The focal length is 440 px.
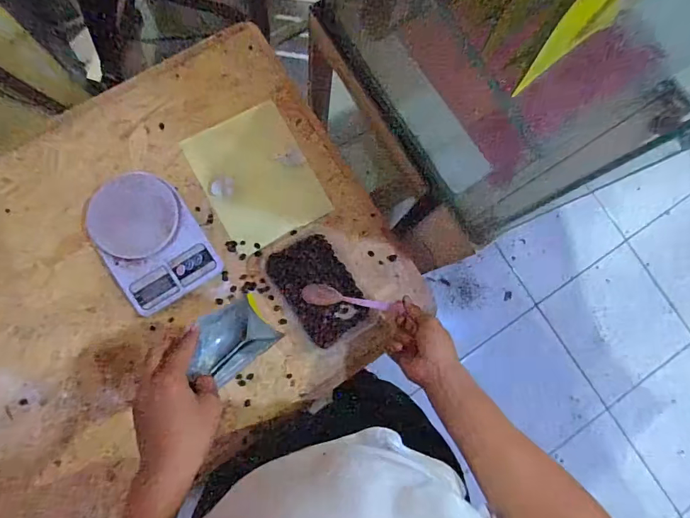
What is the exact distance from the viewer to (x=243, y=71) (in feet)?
2.352

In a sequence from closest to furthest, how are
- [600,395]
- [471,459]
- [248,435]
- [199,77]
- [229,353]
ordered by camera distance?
[471,459], [229,353], [248,435], [199,77], [600,395]

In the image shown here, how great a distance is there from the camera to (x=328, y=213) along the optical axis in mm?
689

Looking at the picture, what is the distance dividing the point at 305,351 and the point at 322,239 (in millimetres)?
170

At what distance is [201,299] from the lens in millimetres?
657

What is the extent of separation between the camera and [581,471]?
1.441 m

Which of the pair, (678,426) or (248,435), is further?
(678,426)

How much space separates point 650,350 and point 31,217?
1756 millimetres

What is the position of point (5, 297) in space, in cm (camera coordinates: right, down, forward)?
(-48.6, 5.5, 62.7)

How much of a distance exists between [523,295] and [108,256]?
4.123ft

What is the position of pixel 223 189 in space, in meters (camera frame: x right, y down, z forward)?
(-0.187, -0.107, 0.677)

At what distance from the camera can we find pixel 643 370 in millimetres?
1472

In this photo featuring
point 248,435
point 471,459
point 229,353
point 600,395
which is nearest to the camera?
point 471,459

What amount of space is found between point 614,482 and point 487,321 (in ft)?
2.116

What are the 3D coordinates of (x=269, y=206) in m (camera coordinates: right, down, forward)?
(-0.119, -0.083, 0.688)

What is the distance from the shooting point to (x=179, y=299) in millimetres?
649

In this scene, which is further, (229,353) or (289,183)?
(289,183)

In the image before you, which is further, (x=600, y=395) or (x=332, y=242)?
(x=600, y=395)

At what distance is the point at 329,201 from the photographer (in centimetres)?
69.4

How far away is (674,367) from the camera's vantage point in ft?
4.864

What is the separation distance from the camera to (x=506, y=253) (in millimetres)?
1451

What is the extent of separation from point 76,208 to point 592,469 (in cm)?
158.3

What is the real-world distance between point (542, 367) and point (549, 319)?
0.533 feet
